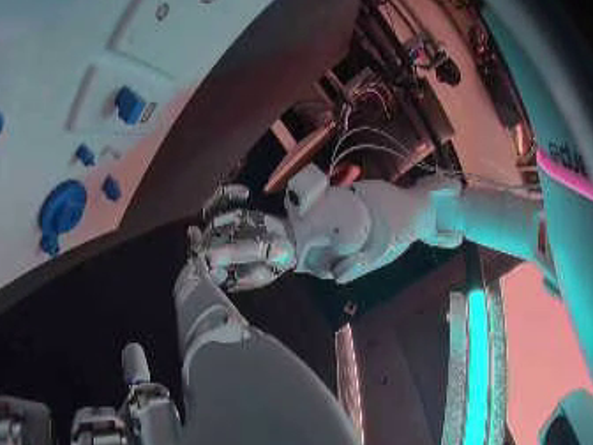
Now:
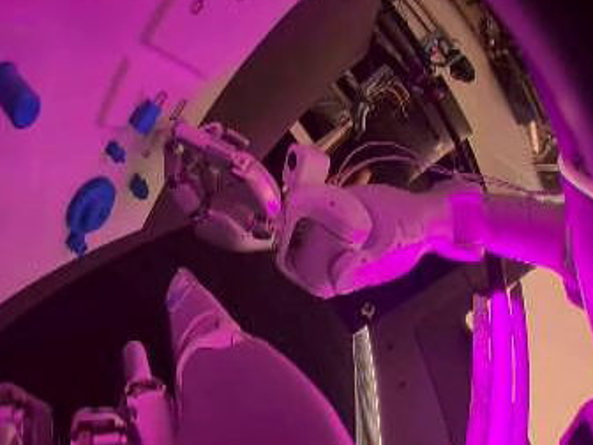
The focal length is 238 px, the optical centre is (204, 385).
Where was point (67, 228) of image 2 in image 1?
[40, 231]
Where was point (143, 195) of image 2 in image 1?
[116, 196]
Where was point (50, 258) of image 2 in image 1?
[24, 260]
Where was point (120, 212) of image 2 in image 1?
[93, 214]
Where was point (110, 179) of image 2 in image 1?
[81, 182]
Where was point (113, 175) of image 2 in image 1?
[84, 178]
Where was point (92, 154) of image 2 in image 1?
[62, 159]
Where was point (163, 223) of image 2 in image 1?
[138, 222]
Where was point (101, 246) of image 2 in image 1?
[74, 247]
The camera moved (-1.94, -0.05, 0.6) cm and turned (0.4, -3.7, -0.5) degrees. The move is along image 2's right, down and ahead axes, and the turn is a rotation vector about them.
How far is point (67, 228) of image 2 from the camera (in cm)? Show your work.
In image 1: (40, 231)
Lens distortion: too large to triangulate
Depth ~ 22.0 cm
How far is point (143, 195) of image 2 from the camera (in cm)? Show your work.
In image 1: (116, 196)
Lens distortion: too large to triangulate
Depth ~ 25.8 cm
